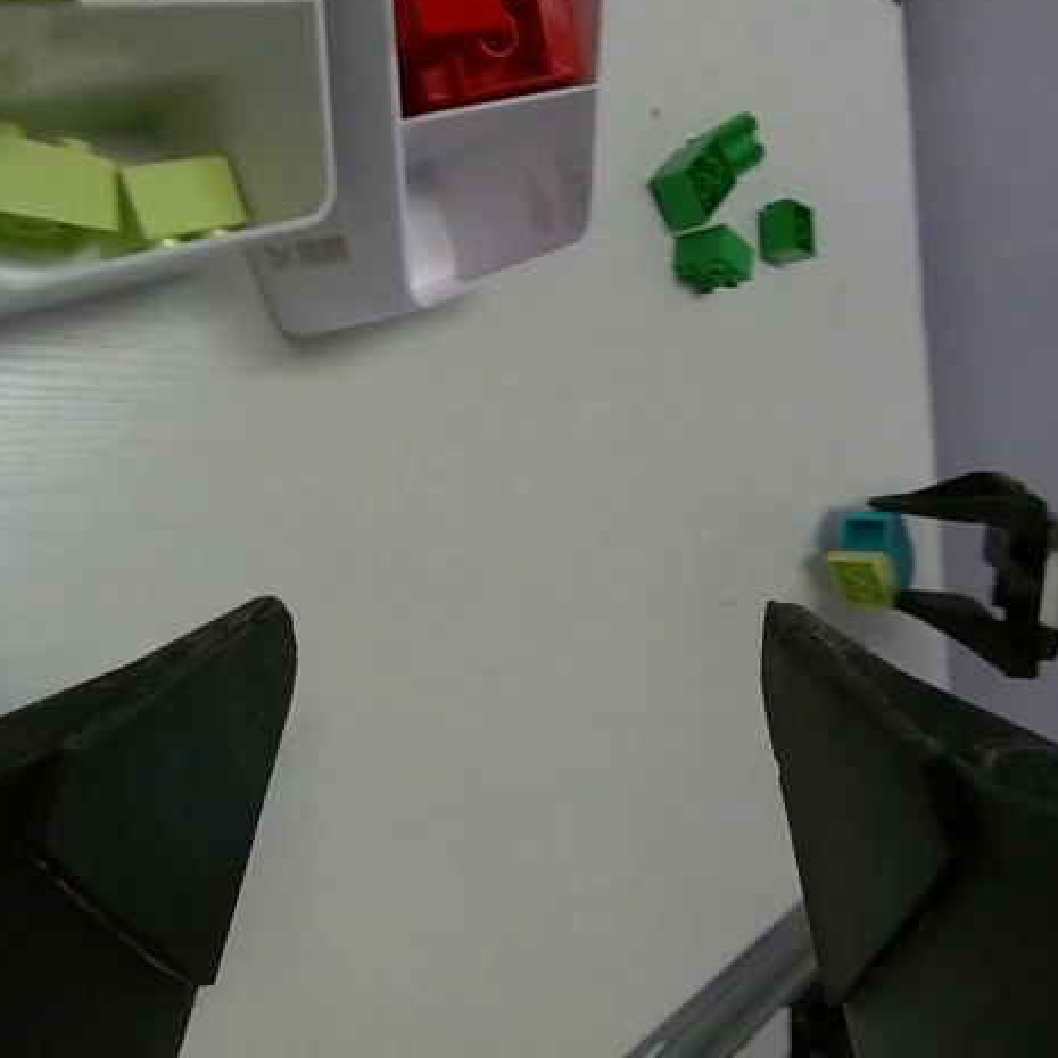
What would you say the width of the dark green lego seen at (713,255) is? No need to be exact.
43 millimetres.

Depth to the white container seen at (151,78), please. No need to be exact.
227 millimetres.

